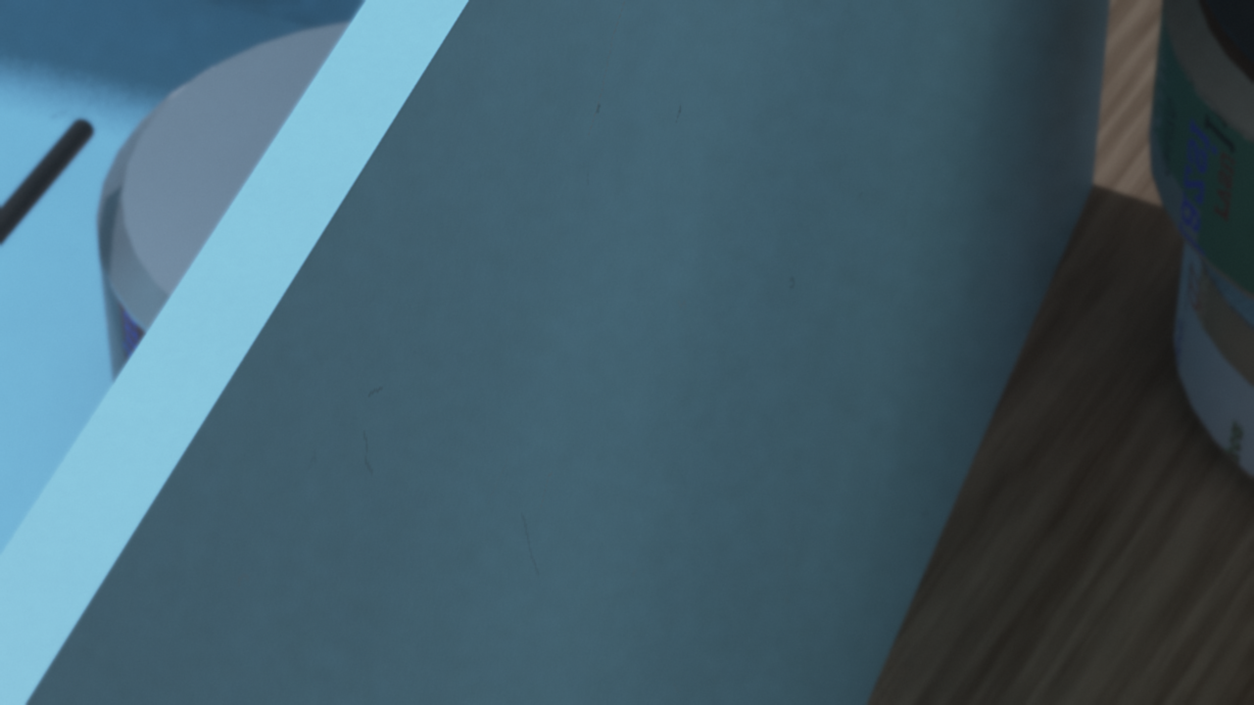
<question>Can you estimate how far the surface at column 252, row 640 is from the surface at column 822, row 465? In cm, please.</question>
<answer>20.0 cm</answer>
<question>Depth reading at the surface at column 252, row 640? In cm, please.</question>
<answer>34.2 cm</answer>
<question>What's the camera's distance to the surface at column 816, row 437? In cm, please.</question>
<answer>52.7 cm</answer>
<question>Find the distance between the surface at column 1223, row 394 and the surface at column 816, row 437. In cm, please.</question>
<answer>11.5 cm</answer>
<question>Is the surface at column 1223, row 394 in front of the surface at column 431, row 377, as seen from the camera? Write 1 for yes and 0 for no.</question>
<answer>0</answer>
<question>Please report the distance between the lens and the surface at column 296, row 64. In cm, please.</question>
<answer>64.3 cm</answer>
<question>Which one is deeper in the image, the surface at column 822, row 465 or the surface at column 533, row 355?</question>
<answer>The surface at column 822, row 465</answer>
